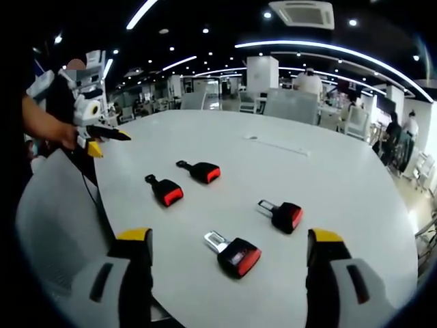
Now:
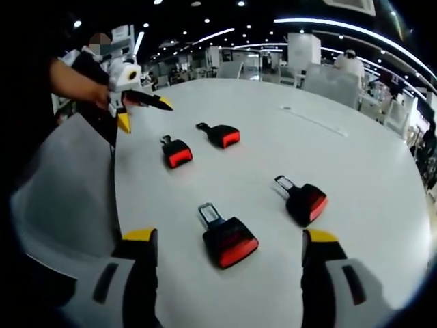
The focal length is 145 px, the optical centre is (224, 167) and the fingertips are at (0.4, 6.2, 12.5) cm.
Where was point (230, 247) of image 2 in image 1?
[242, 259]
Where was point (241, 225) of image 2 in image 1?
[245, 242]
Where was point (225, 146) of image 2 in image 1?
[209, 181]
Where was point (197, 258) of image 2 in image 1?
[216, 275]
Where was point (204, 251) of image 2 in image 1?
[220, 269]
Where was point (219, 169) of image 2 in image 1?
[209, 202]
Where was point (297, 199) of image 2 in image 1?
[279, 215]
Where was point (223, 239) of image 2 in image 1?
[234, 255]
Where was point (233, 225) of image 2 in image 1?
[238, 243]
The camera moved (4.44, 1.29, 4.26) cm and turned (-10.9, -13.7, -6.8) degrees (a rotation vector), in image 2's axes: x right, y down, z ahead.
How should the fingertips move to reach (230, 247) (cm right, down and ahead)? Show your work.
Match in image 1: (242, 259)
Lens distortion: large, but it has little effect on this depth
Corrected for the turn = (242, 259) rotated by (10.9, 13.7, 6.8) degrees = (266, 231)
Disparity in x = 266 - 230 = 36 px
Pixels from centre = 266 - 224 = 42 px
Depth = (focal length × move right - pixels from centre × move ahead) / disparity = (145 × 4.44 - 42 × 4.26) / 36 = (643.8 - 178.92) / 36 = 464.88 / 36 = 12.9 cm
Right of the camera ≈ 0.6 cm
Down from the camera ≈ 8.0 cm
Offset = (right, down, depth) - fingertips = (0.6, 8.0, 12.9) - (0.4, 6.2, 12.5) = (0.2, 1.8, 0.4) cm
Between the fingers? no
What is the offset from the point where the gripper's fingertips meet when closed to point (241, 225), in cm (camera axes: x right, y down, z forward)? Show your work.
Match in image 1: (245, 242)
Lens distortion: small
Corrected for the turn = (245, 242) rotated by (10.9, 13.7, 6.8) degrees = (272, 217)
Disparity in x = 272 - 241 = 31 px
Pixels from centre = 272 - 224 = 48 px
Depth = (focal length × move right - pixels from centre × move ahead) / disparity = (145 × 4.44 - 48 × 4.26) / 31 = (643.8 - 204.48) / 31 = 439.32 / 31 = 14.2 cm
Right of the camera ≈ 1.8 cm
Down from the camera ≈ 6.1 cm
Offset = (right, down, depth) - fingertips = (1.8, 6.1, 14.2) - (0.4, 6.2, 12.5) = (1.4, -0.1, 1.7) cm
Between the fingers? no
